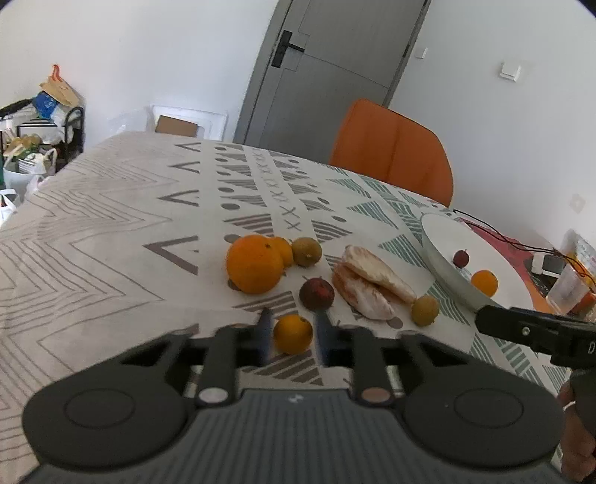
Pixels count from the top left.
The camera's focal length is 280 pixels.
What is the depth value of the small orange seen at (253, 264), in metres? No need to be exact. 0.18 m
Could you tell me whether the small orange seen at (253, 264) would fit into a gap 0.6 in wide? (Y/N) N
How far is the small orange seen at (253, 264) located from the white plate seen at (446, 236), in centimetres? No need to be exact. 31 cm
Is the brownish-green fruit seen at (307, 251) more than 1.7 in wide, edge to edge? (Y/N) N
